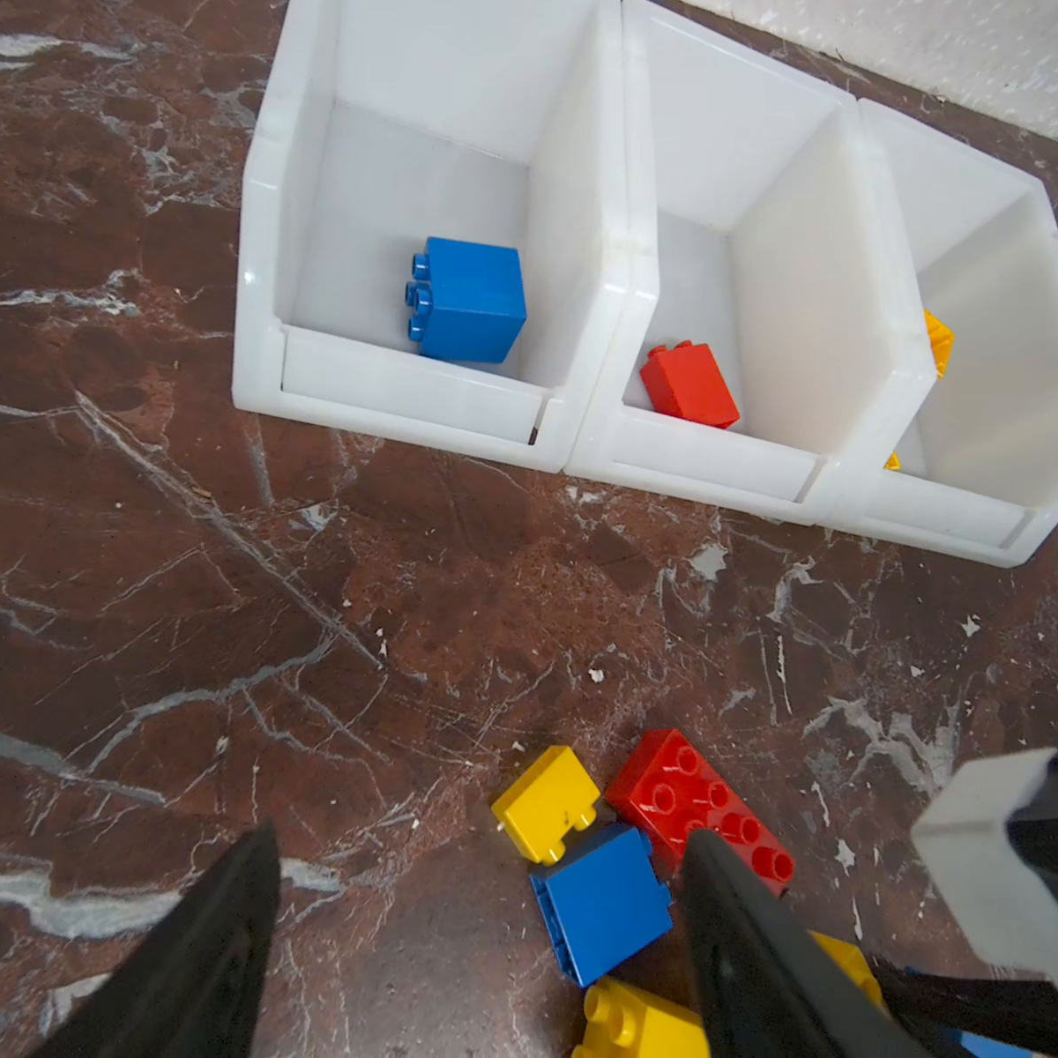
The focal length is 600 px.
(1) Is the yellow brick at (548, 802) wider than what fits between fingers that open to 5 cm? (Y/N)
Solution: N.
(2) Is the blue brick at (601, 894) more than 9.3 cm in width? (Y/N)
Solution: N.
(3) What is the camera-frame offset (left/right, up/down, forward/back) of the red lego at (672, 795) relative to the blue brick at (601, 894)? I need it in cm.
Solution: right: 2.7 / up: 2.6 / forward: 1.1
